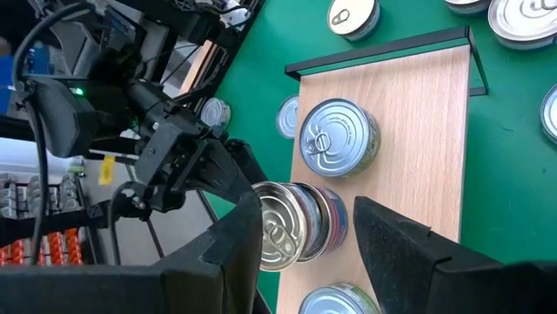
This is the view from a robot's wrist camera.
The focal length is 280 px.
Input: Is the point at [57, 136] in front of the point at [439, 299], as seen from the camera? Answer yes or no.
Output: no
Input: Give me the depth of the point at [232, 153]. (Unit: centimetres)
Output: about 35.1 centimeters
Input: How much further from the camera does the point at [494, 240] appear to be than the point at [402, 236]? (Unit: centimetres)
Output: about 26.9 centimeters
Input: What depth would a depth sensor at the camera report for the point at [456, 191]? (Unit: centimetres)
Output: about 25.2 centimeters
Input: Guess how far the point at [299, 20] is from the lens. (Unit: centimetres)
Output: about 60.4 centimeters
